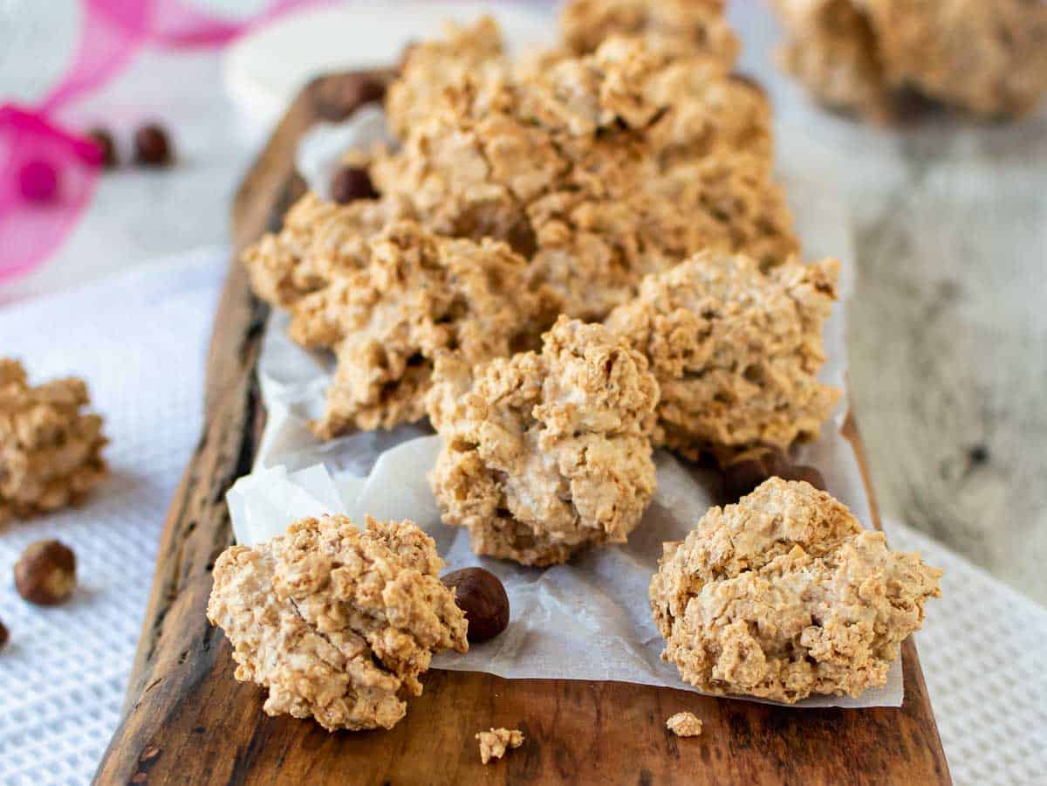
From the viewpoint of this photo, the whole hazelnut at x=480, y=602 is 13 inches away.
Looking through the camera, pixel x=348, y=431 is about 15 inches away.
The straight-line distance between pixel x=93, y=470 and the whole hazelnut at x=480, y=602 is 5 inches.
